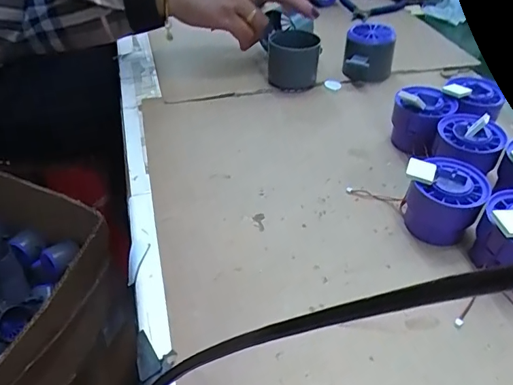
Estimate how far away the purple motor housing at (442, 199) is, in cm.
36.3
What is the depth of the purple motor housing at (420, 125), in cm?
44.1
